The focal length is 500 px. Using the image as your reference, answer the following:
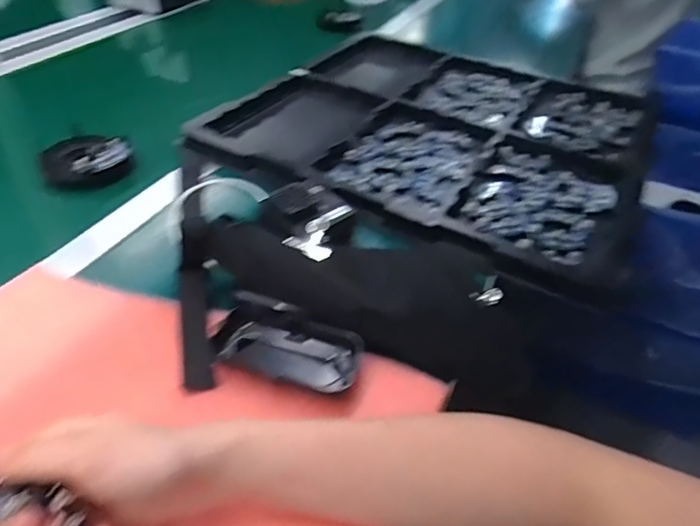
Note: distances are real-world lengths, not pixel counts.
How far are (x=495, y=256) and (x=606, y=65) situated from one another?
1.273 metres

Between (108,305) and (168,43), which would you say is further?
(168,43)

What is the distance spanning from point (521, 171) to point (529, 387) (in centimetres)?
79.8

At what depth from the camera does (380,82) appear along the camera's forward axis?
808 millimetres

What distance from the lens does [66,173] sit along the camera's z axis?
0.570 metres

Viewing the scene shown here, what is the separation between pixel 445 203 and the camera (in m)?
0.557

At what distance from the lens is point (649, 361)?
1.042 m

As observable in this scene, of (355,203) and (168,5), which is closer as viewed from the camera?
(355,203)

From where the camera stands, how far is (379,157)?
645mm

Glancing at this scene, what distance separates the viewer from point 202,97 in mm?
1040

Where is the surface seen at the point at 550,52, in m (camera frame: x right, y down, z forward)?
(0.487, -0.511, 1.224)

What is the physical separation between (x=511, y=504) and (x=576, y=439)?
0.199ft

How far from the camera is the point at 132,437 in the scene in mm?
257

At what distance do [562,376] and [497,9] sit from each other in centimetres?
98.9

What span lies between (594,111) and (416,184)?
15.98 inches

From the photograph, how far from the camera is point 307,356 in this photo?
0.396 m

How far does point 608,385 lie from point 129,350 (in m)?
1.087

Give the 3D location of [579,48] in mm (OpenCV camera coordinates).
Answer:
(515, -479, 1130)

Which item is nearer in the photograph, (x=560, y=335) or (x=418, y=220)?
(x=418, y=220)

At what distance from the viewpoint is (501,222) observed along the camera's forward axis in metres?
0.559

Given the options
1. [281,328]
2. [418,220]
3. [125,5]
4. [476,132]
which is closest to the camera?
[281,328]

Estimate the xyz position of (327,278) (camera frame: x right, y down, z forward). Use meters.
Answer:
(-0.018, 0.012, 0.417)

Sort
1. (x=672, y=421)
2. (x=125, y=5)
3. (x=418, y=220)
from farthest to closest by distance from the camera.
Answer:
(x=672, y=421) > (x=125, y=5) > (x=418, y=220)
